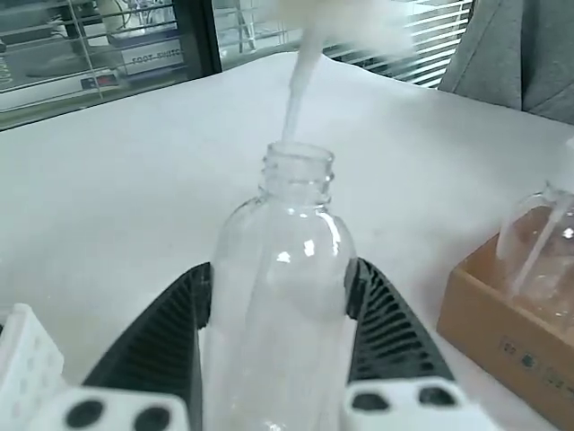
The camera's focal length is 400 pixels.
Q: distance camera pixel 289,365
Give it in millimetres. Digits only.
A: 143
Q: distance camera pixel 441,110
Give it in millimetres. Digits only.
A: 494
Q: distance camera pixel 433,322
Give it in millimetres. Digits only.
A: 250
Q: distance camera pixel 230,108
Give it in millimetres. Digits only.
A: 544
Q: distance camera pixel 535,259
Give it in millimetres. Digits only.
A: 183
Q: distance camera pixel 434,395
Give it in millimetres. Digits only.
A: 78
